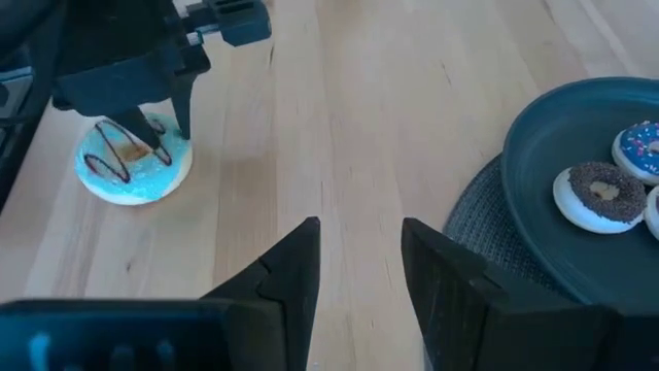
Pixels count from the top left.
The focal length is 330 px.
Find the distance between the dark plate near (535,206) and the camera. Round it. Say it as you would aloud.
Twenty-three centimetres

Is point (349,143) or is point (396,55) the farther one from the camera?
Point (396,55)

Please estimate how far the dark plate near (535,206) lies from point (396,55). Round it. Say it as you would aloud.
Nineteen centimetres

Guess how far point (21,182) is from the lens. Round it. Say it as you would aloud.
Twenty-nine centimetres

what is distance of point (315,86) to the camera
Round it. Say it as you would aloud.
Thirty-two centimetres

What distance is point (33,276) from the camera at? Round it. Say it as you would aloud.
Twenty-five centimetres

